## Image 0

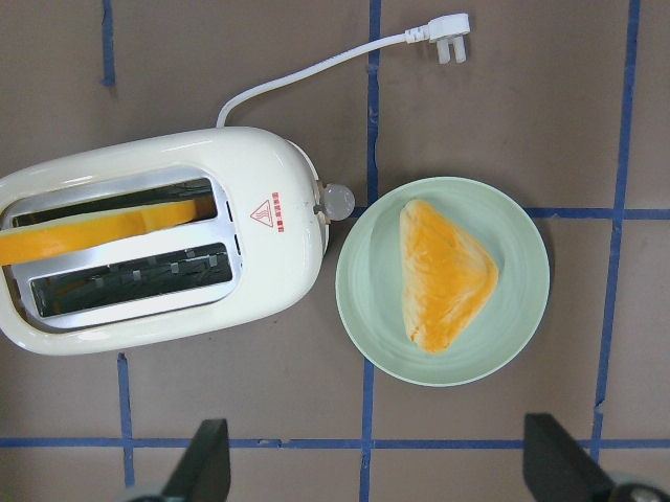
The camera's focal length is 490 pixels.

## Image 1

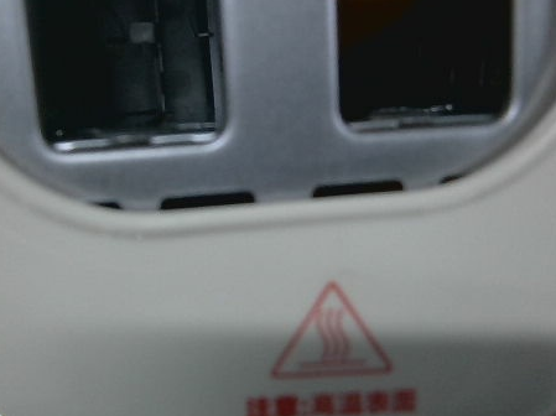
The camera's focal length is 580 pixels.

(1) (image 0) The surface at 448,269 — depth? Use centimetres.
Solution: It's 41.9 cm away.
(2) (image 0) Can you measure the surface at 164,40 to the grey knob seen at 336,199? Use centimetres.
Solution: Estimated: 24.8 cm.
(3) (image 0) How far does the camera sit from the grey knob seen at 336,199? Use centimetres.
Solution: Maybe 32.5 cm.
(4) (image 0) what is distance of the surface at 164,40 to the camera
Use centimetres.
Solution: It's about 43.9 cm away.
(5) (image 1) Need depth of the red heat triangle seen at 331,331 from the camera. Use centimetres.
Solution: I'd estimate 8.3 cm.
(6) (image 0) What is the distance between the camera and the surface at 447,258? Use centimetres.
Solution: Close to 42.0 cm.
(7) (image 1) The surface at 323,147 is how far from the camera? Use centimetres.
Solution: The depth is 8.3 cm.
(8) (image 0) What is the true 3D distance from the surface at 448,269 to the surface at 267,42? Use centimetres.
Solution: roughly 26.0 cm
